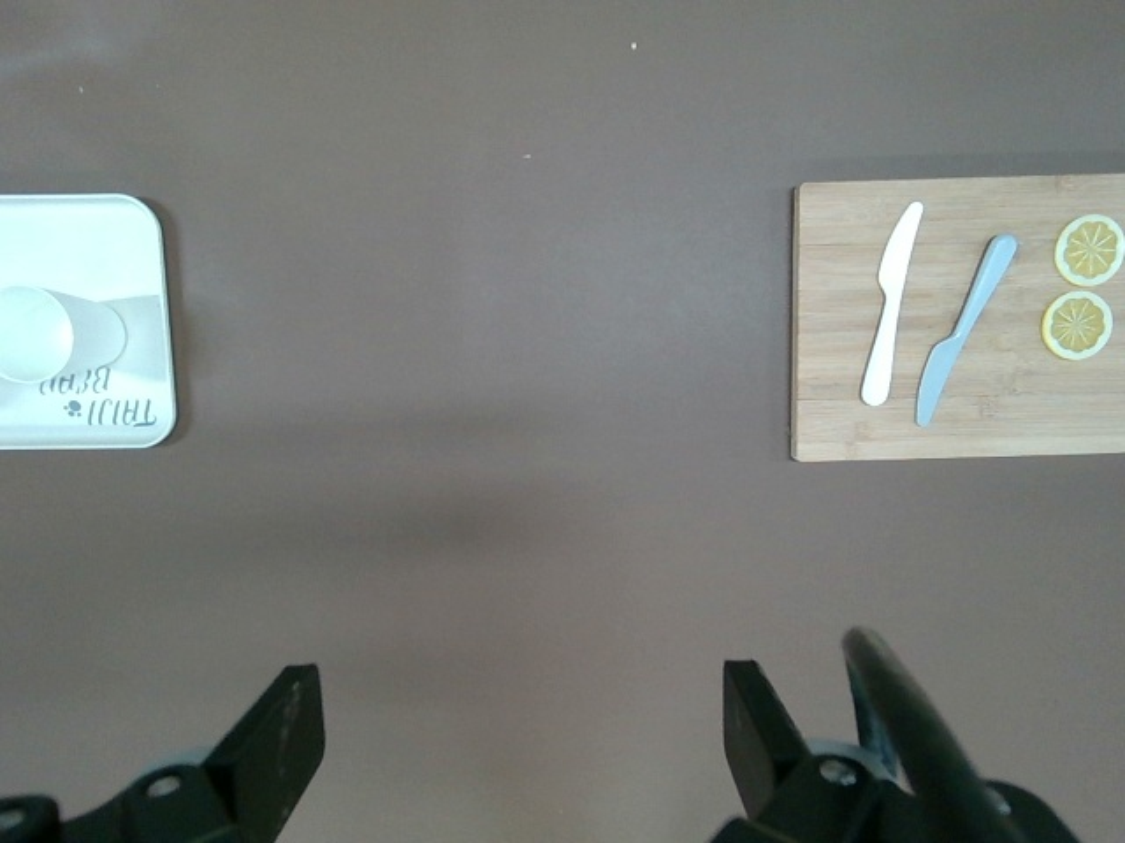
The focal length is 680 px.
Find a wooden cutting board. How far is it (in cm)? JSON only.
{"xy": [1013, 399], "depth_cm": 59.1}
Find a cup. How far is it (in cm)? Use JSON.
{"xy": [53, 332], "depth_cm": 54.1}
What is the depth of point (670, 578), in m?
0.625
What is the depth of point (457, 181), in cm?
58.3
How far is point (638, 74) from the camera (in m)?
0.570
